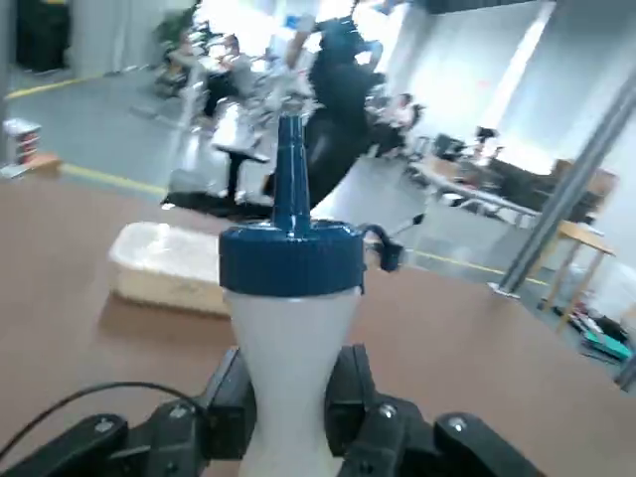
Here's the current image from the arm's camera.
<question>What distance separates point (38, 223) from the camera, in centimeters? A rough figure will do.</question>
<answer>Roughly 58 centimeters.</answer>
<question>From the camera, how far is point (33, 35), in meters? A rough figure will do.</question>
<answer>Estimated at 4.02 meters.</answer>
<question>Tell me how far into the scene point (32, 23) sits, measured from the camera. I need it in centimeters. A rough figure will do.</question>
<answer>396 centimeters or so.</answer>
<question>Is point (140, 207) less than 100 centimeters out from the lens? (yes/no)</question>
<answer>yes</answer>
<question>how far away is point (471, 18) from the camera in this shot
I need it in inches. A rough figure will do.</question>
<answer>Depth: 241 inches.</answer>
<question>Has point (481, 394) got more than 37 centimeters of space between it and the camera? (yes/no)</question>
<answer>yes</answer>
